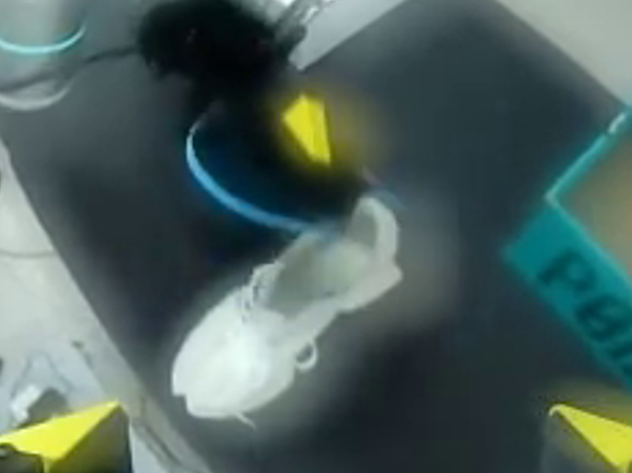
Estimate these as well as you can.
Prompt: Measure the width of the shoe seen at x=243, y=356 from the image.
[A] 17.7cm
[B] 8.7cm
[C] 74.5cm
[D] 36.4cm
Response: [B]

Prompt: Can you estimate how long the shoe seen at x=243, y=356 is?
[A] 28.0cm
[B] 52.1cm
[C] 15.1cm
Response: [A]

